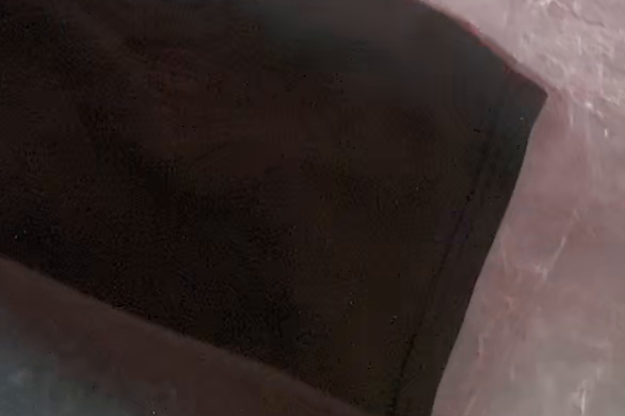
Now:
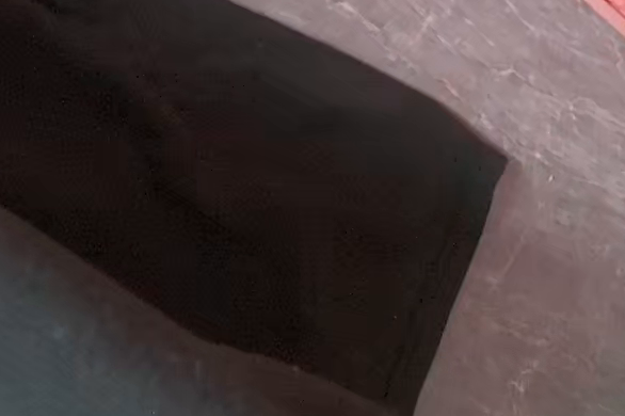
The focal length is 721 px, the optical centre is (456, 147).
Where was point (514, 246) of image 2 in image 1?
[565, 225]
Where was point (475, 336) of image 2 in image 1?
[523, 344]
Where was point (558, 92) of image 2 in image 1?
[610, 21]
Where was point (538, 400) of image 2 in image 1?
out of view
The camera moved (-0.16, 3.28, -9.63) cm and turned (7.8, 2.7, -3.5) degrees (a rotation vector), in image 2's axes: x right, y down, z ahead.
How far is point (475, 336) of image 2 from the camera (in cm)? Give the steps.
Same point in image 1: (523, 344)
Lens distortion: small, but non-square pixels can throw off triangulation
Depth ≈ 43.9 cm
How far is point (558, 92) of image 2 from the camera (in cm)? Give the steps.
Same point in image 1: (610, 21)
Lens distortion: small, but non-square pixels can throw off triangulation
Depth ≈ 54.3 cm
